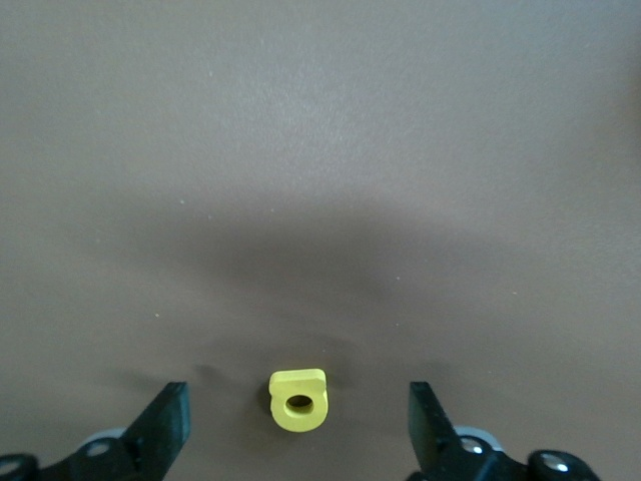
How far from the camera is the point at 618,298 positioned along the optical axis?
0.17m

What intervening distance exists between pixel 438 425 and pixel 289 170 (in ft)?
0.35

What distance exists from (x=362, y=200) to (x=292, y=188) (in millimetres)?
29

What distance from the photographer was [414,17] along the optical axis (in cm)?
15.2

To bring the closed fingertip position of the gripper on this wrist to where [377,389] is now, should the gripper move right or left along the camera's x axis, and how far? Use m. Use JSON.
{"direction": "right", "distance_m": 0.035}

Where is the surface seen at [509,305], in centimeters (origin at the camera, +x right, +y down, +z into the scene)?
(8.2, 2.7, 17.2)

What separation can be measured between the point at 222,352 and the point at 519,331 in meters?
0.13

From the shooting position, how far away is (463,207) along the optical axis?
0.538 feet

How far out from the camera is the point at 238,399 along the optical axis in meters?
0.17

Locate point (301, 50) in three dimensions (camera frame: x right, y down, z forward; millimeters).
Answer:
(-9, -76, 152)

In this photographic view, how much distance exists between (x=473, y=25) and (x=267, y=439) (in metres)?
0.20

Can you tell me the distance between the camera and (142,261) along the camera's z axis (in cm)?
16.3

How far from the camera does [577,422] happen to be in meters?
0.18

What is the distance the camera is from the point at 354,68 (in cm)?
15.4

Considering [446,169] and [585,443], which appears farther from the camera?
[585,443]

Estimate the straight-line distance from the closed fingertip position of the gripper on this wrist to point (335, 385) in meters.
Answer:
0.02

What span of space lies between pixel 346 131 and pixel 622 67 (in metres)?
0.12

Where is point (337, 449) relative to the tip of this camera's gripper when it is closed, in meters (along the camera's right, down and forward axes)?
(0.017, 0.033, 0.016)

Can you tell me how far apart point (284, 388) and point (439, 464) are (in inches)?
3.41

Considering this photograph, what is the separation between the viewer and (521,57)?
0.16 meters

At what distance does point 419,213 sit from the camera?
164 mm

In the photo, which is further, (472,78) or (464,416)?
(464,416)

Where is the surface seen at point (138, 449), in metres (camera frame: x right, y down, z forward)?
(-0.054, 0.060, 0.113)

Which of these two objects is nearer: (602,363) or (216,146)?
(216,146)

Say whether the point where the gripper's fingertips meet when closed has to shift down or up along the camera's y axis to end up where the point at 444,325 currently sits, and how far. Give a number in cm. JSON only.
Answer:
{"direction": "up", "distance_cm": 2.7}
